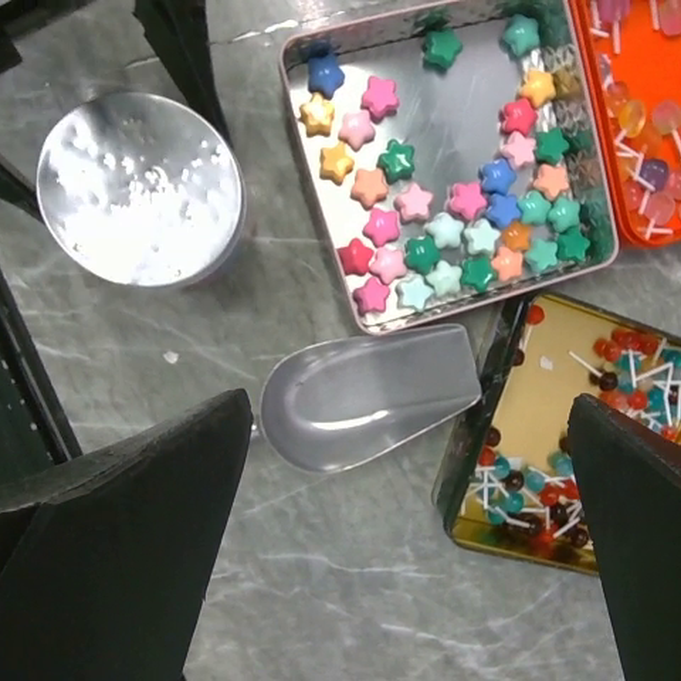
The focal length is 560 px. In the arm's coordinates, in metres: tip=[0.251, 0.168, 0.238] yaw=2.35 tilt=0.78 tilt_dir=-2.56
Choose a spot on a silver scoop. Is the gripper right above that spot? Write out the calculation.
Silver scoop: pixel (344, 400)
Going straight down, the gripper lands at: (355, 326)
Error right in the image ~ -0.008 m
Error up in the image ~ -0.050 m
Image right, in the arm's axes = (cos(yaw), sin(yaw)) = (cos(2.35), sin(2.35)) = (-0.703, 0.711)
Image up, in the arm's axes = (-sin(yaw), cos(yaw)) = (-0.711, -0.703)
Move = error right * image right + error up * image up = -0.008 * (-0.703, 0.711) + (-0.050) * (-0.711, -0.703) = (0.041, 0.029) m
Target = tip + move = (0.251, 0.168) + (0.041, 0.029) = (0.292, 0.197) m
Length of the move = sqrt(0.041**2 + 0.029**2) = 0.050 m
Lined up (within 0.02 m)? 0.050 >= 0.02, so no
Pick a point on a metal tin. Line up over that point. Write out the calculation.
Metal tin: pixel (447, 114)
Going straight down, the gripper lands at: (355, 326)
Error right in the image ~ 0.061 m
Error up in the image ~ 0.139 m
Image right, in the arm's axes = (cos(yaw), sin(yaw)) = (cos(2.35), sin(2.35)) = (-0.703, 0.711)
Image up, in the arm's axes = (-sin(yaw), cos(yaw)) = (-0.711, -0.703)
Move = error right * image right + error up * image up = 0.061 * (-0.703, 0.711) + 0.139 * (-0.711, -0.703) = (-0.142, -0.054) m
Target = tip + move = (0.251, 0.168) + (-0.142, -0.054) = (0.109, 0.114) m
Length of the move = sqrt((-0.142)**2 + (-0.054)**2) = 0.152 m
Already lined up (within 0.02 m)? 0.152 >= 0.02, so no
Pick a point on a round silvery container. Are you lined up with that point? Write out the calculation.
Round silvery container: pixel (138, 180)
Going straight down, the gripper lands at: (355, 326)
Error right in the image ~ -0.100 m
Error up in the image ~ 0.076 m
Image right, in the arm's axes = (cos(yaw), sin(yaw)) = (cos(2.35), sin(2.35)) = (-0.703, 0.711)
Image up, in the arm's axes = (-sin(yaw), cos(yaw)) = (-0.711, -0.703)
Move = error right * image right + error up * image up = -0.100 * (-0.703, 0.711) + 0.076 * (-0.711, -0.703) = (0.016, -0.125) m
Target = tip + move = (0.251, 0.168) + (0.016, -0.125) = (0.267, 0.043) m
Length of the move = sqrt(0.016**2 + (-0.125)**2) = 0.126 m
Lined up (within 0.02 m)? 0.126 >= 0.02, so no
